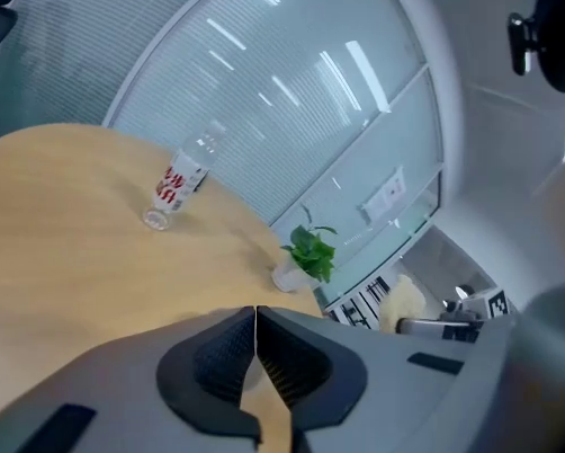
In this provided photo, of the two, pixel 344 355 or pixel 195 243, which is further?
pixel 195 243

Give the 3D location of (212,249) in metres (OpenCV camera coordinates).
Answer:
(-0.167, 0.057, 0.381)

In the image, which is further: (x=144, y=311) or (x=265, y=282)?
(x=265, y=282)

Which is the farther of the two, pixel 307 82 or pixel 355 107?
pixel 355 107

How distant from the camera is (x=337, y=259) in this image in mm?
1692

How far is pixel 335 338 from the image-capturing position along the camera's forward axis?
0.220 ft

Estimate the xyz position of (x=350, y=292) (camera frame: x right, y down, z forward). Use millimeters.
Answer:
(971, 917, 2289)

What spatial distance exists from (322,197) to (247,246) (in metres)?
0.785

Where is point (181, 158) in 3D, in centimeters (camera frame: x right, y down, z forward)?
(-16.0, -11.2, 23.1)

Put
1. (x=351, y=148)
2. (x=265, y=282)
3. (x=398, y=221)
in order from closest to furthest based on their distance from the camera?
(x=265, y=282) < (x=351, y=148) < (x=398, y=221)

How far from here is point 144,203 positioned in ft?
0.966

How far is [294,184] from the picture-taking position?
1015 mm

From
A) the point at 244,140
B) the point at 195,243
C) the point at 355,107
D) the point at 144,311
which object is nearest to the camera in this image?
the point at 144,311

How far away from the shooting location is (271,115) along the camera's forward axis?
2.441 ft

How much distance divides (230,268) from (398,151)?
58.74 inches

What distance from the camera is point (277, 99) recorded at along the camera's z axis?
709 millimetres

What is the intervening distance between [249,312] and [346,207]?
4.347 ft

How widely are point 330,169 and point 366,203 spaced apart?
21.01 inches

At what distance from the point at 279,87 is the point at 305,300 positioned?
0.922 metres

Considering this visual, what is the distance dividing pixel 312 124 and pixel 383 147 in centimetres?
62.6

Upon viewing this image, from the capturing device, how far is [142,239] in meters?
0.237

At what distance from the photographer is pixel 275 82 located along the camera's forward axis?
0.658m

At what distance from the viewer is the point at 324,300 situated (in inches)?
93.27
